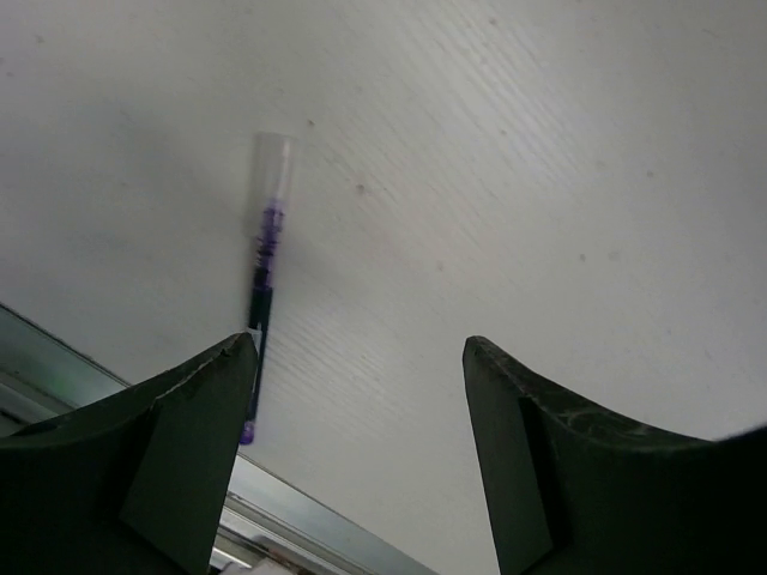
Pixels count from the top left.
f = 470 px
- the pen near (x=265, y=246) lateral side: left
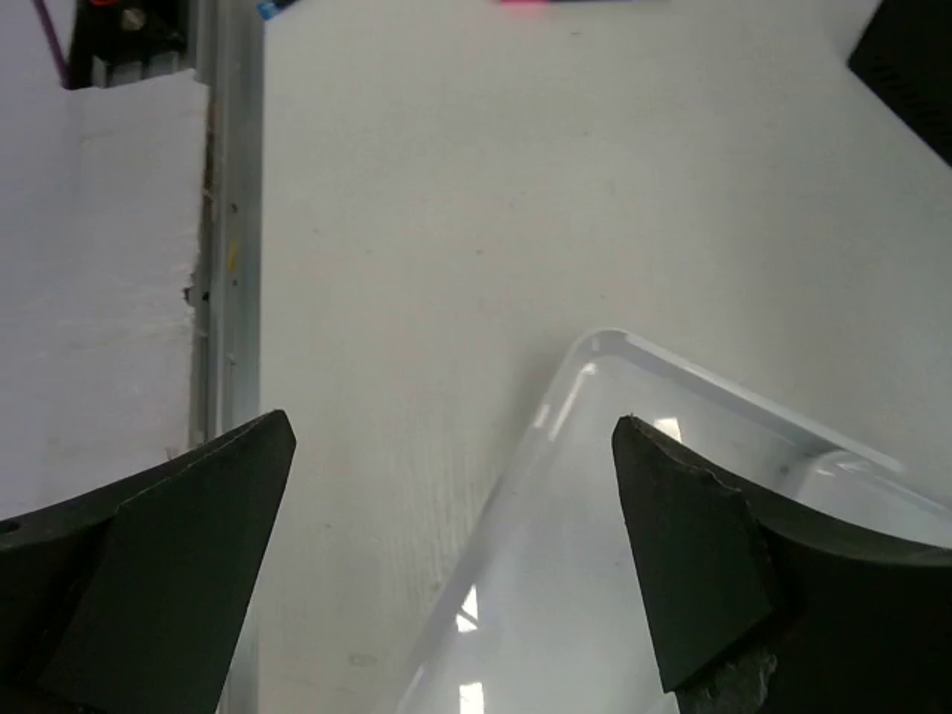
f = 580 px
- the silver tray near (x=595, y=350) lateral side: right
